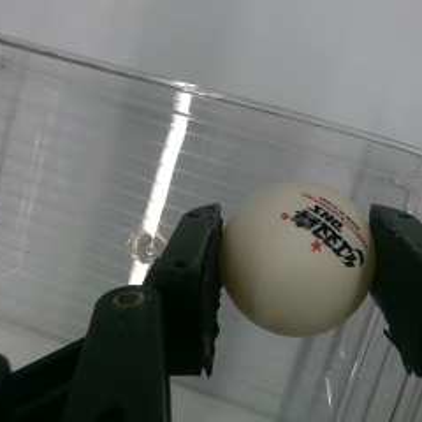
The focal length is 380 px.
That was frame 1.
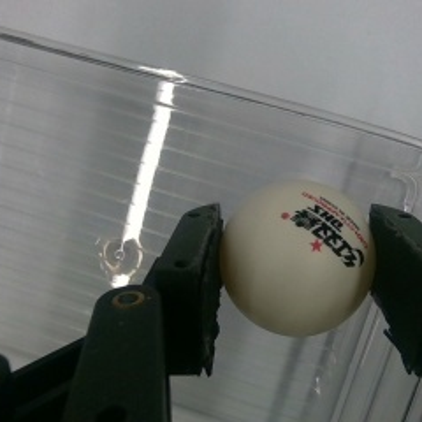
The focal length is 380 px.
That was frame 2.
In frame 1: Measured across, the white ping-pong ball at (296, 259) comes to 3.3 centimetres.
